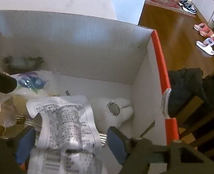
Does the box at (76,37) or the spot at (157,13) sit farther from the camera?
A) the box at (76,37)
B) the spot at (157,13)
B
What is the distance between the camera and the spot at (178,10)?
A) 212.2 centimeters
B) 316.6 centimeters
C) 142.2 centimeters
A
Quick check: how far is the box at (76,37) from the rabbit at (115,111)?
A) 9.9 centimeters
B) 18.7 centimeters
A
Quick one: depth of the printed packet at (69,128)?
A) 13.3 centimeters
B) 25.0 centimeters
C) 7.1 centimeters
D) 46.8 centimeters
A
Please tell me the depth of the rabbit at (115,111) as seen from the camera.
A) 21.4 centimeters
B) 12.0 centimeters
A
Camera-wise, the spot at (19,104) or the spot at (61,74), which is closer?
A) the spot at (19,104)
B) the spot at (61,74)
A
